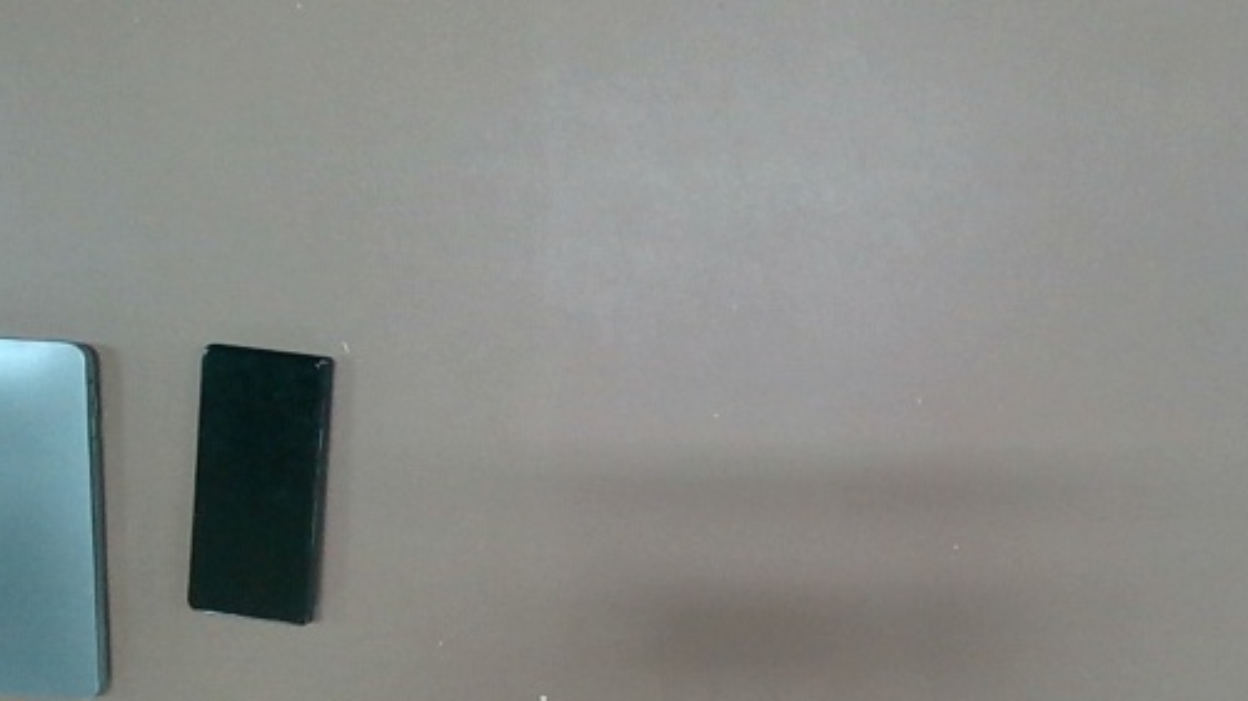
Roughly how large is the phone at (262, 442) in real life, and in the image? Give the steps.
True size: about 15.5 cm
Opposite edges: (251, 614), (269, 350)
Apparent size = sqrt((269 - 251)^2 + (614 - 350)^2) = 265 px
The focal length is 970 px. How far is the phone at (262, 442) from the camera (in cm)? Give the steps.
Depth = focal length * true size / apparent size = 970 * 15.5 / 265 = 56.7 cm
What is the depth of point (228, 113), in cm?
53.0
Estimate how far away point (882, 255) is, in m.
0.54
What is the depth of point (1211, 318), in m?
0.54
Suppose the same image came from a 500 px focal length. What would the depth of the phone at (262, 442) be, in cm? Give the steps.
Depth = focal length * true size / apparent size = 500 * 15.5 / 265 = 29.2 cm
